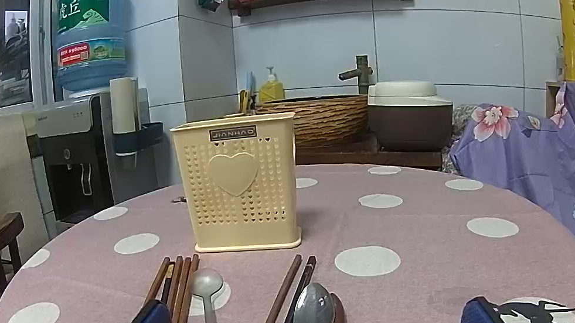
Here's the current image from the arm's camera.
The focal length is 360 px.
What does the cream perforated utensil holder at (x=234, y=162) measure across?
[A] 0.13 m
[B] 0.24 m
[A] 0.13 m
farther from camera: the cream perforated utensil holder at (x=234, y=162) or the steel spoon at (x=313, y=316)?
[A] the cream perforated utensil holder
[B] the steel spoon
[A] the cream perforated utensil holder
